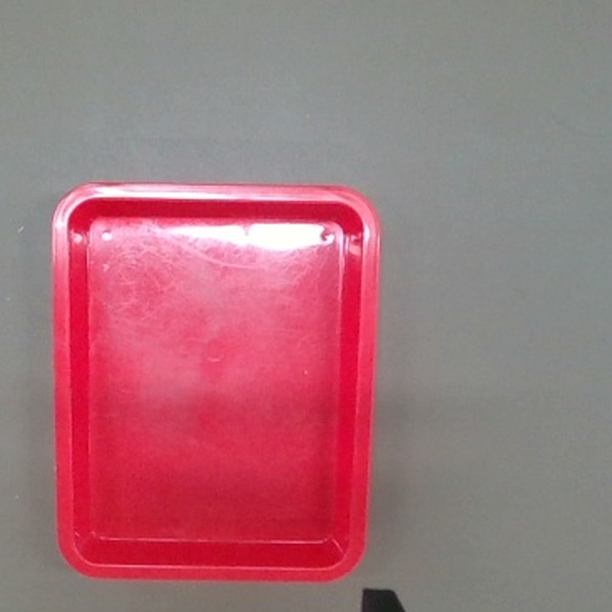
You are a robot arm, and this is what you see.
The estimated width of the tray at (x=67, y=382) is 267 millimetres.
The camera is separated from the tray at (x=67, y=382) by 537 millimetres.
